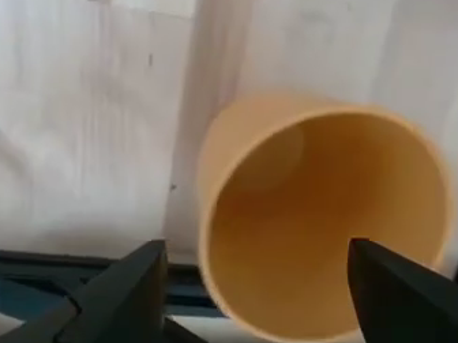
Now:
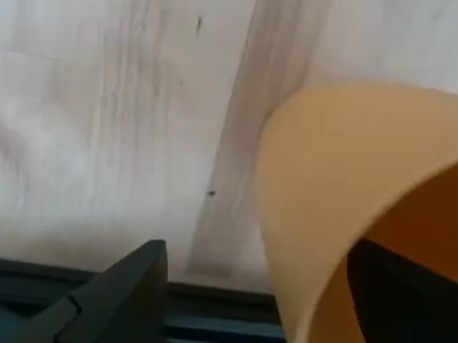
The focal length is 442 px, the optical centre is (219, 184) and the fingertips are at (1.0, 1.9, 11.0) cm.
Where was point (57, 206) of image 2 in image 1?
[55, 205]
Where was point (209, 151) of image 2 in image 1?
[167, 154]
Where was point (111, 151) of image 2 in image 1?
[92, 161]
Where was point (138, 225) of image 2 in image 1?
[118, 216]
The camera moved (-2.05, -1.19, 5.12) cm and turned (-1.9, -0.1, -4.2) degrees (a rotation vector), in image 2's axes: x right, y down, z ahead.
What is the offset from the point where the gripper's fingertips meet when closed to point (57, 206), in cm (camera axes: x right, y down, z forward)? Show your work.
In image 1: (55, 205)
Lens distortion: small
Without the rotation = (55, 205) rotated by (1.9, 0.1, 4.2) degrees = (55, 178)
Parallax in y = 178 - 206 = -28 px
Pixels from centre = 178 - 184 = -6 px
Depth = (focal length · move down - pixels from centre · move ahead) / parallax = (442 · (-1.19) - (-6) · 5.12) / (-28) = (-525.98 - (-30.72)) / (-28) = -495.26 / (-28) = 17.7 cm
Right of the camera = (x - centre x) · depth / focal length = (57 - 219) · 17.7 / 442 = -6.5 cm
Down from the camera = (y - centre y) · depth / focal length = (206 - 184) · 17.7 / 442 = 0.9 cm
From the fingertips = (right, down, depth) - fingertips = (-6.5, 0.9, 17.7) - (1.0, 1.9, 11.0) = (-7.5, -1.0, 6.7) cm
Is that point where the fingertips would close? no
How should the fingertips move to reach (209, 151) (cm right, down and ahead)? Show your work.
In image 1: (167, 154)
Lens distortion: small
Without the rotation = (167, 154) rotated by (1.9, 0.1, 4.2) degrees = (171, 136)
Parallax in x = 171 - 209 = -38 px
Pixels from centre = 171 - 219 = -48 px
Depth = (focal length · move right - pixels from centre · move ahead) / parallax = (442 · (-2.05) - (-48) · 5.12) / (-38) = (-906.1 - (-245.76)) / (-38) = -660.34 / (-38) = 17.4 cm
Right of the camera = (x - centre x) · depth / focal length = (209 - 219) · 17.4 / 442 = -0.4 cm
Down from the camera = (y - centre y) · depth / focal length = (151 - 184) · 17.4 / 442 = -1.3 cm
From the fingertips = (right, down, depth) - fingertips = (-0.4, -1.3, 17.4) - (1.0, 1.9, 11.0) = (-1.4, -3.2, 6.4) cm
Is that point where the fingertips would close? no
